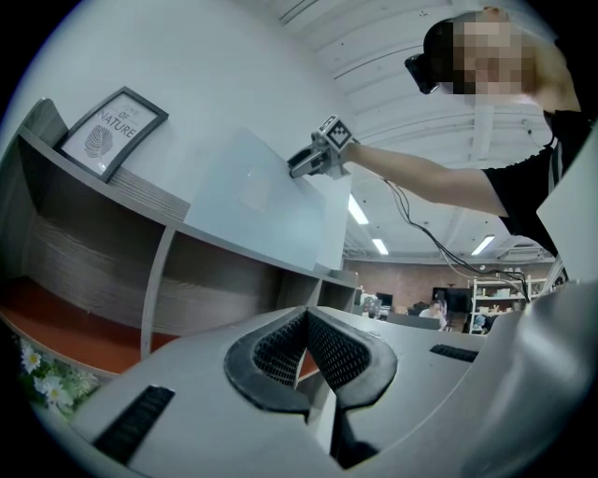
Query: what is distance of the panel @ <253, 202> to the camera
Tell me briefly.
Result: The range from the camera to the panel @ <253, 202> is 272 millimeters.
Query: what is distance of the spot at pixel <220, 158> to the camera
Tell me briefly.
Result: The range from the camera to the spot at pixel <220, 158> is 221 millimeters.
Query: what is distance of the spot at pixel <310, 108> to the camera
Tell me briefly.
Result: The range from the camera to the spot at pixel <310, 108> is 565 millimeters.
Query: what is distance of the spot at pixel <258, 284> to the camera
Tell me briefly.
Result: The range from the camera to the spot at pixel <258, 284> is 364 millimeters.
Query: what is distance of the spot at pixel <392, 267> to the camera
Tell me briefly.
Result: The range from the camera to the spot at pixel <392, 267> is 4616 millimeters.
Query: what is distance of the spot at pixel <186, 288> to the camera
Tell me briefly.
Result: The range from the camera to the spot at pixel <186, 288> is 234 millimeters.
